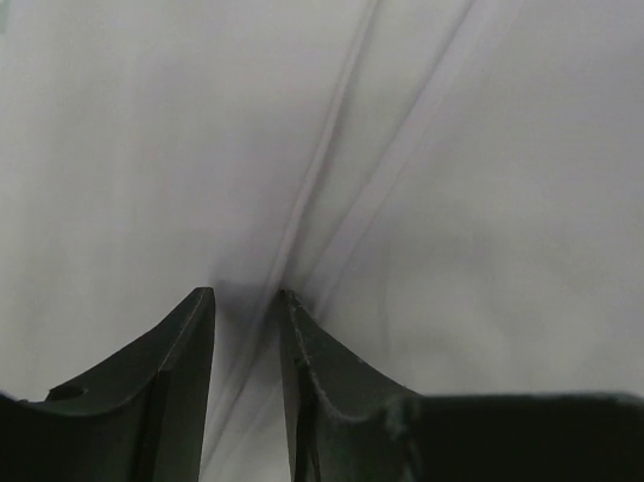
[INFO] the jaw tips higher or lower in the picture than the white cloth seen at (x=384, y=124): lower
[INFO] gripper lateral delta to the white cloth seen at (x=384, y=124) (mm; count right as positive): 41
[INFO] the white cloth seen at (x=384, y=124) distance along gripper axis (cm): 3.1
